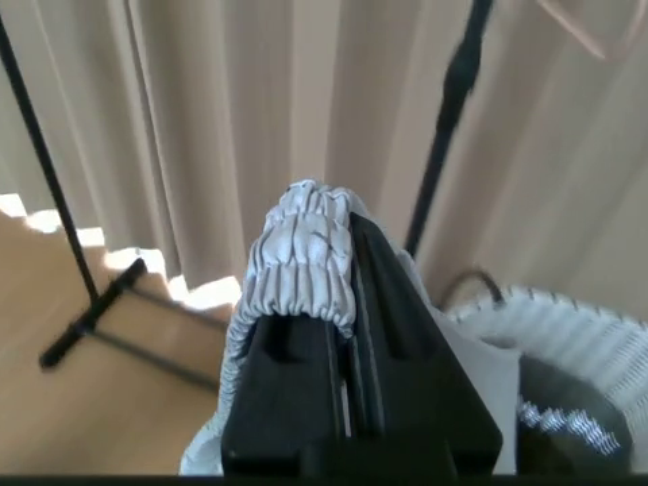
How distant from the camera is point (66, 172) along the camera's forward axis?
1164 mm

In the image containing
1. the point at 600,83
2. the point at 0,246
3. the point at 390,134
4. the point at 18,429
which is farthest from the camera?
the point at 0,246

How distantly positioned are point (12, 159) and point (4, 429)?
75.3 centimetres

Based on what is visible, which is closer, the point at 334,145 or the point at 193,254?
the point at 334,145

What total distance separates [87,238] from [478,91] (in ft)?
3.944

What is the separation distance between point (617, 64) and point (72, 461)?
117.8 cm

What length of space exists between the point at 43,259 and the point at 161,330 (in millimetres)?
478

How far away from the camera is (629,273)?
0.720 metres

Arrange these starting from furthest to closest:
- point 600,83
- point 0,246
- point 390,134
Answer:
1. point 0,246
2. point 390,134
3. point 600,83

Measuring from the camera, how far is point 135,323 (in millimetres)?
1143

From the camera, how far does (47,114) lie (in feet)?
3.376

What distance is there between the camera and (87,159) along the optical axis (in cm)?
105.1

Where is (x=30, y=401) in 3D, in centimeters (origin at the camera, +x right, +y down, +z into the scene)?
(-68.0, 36.8, 96.6)

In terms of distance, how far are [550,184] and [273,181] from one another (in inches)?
19.91

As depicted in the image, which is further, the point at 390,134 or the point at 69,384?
the point at 69,384

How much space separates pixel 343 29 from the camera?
0.633 metres

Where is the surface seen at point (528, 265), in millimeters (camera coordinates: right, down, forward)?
(356, 38, 773)

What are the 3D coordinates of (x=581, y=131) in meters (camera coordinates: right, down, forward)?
(0.356, -0.155, 0.617)

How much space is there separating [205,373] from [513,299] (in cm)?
72.6

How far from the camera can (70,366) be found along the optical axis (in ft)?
3.408

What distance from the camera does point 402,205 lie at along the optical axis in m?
0.836

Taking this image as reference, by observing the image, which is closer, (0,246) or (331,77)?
(331,77)

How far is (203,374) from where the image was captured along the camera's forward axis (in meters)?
1.047
